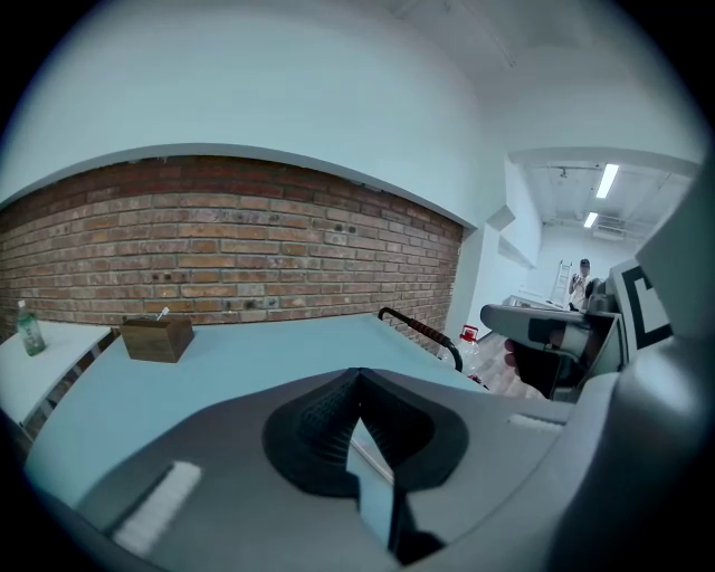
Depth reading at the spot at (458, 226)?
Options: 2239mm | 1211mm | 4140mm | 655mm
1211mm

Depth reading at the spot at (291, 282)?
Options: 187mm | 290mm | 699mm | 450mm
699mm

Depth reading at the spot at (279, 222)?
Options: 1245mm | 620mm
620mm

